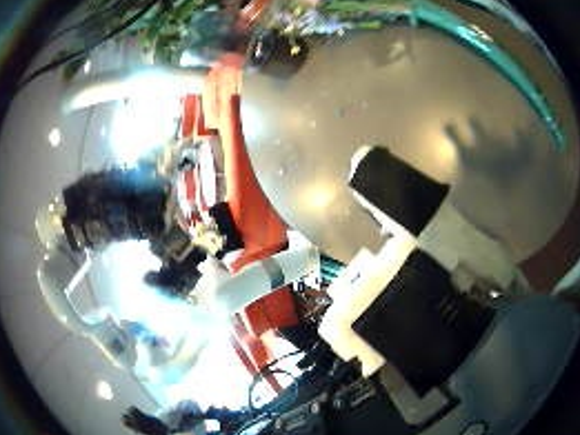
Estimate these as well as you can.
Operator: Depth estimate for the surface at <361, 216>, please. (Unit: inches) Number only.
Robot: 11.2
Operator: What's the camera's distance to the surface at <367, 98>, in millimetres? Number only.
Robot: 223
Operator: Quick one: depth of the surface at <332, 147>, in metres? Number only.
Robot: 0.303
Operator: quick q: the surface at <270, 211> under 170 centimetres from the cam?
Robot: Yes
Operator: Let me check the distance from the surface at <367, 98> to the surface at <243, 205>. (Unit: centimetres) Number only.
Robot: 96.7
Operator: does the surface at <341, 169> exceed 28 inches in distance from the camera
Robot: No
